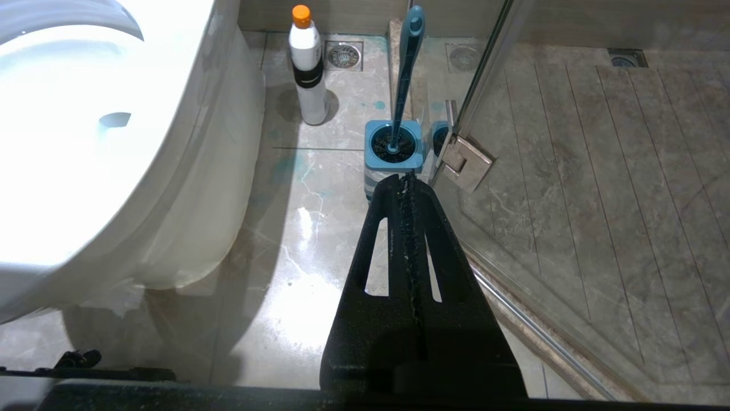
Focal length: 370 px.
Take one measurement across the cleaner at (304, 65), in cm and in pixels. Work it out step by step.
Real size ≈ 5.8 cm
Edge pixels: (293, 67), (323, 62)
Size in the image = √((323 − 293)² + (67 − 62)²) = 30 px
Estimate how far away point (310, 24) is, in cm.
63.7
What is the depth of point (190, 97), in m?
0.40
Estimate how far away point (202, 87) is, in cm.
42.3
